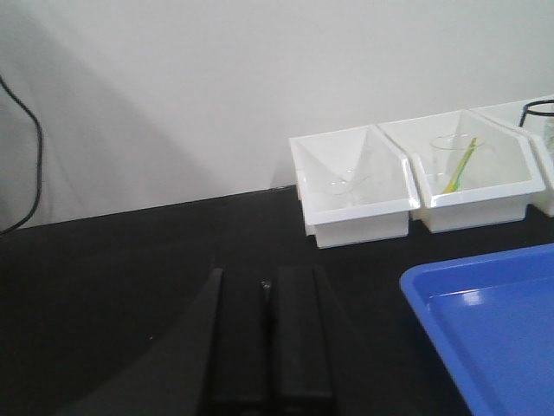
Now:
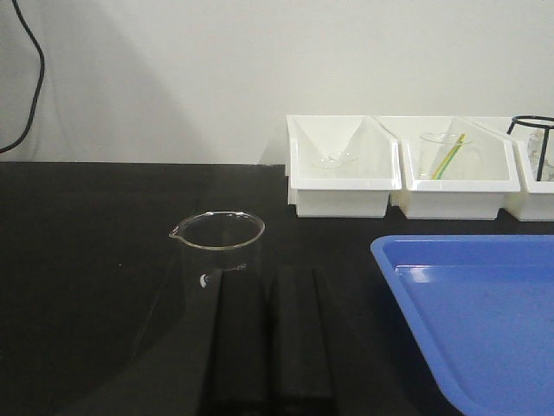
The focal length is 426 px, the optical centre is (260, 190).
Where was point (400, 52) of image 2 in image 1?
[395, 54]
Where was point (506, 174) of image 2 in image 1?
[527, 174]
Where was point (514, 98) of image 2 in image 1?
[521, 78]
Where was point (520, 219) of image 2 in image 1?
[550, 215]
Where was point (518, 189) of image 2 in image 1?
[542, 188]
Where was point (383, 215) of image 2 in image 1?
[406, 233]
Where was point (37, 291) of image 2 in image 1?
[74, 384]
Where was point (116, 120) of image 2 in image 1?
[122, 171]
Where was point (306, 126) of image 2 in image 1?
[312, 147]
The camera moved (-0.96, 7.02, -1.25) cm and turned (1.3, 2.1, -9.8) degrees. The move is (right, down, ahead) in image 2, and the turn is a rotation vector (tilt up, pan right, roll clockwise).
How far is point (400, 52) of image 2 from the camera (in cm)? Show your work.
In image 1: (395, 54)
Lens distortion: small
Corrected for the turn = (395, 54) rotated by (-1.3, -2.1, 9.8) degrees = (397, 89)
Shift in y = 89 - 52 = 37 px
Pixels from centre = 89 - 190 = -101 px
Depth = (focal length * move down - pixels from centre * move ahead) / shift = (426 * 7.02 - (-101) * (-1.25)) / 37 = (2990.52 - 126.25) / 37 = 2864.27 / 37 = 77.4 cm
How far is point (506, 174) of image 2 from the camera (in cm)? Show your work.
In image 1: (527, 174)
Lens distortion: small
Corrected for the turn = (527, 174) rotated by (-1.3, -2.1, 9.8) degrees = (504, 227)
Shift in y = 227 - 174 = 53 px
Pixels from centre = 227 - 190 = 37 px
Depth = (focal length * move down - pixels from centre * move ahead) / shift = (426 * 7.02 - 37 * (-1.25)) / 53 = (2990.52 - (-46.25)) / 53 = 3036.77 / 53 = 57.3 cm
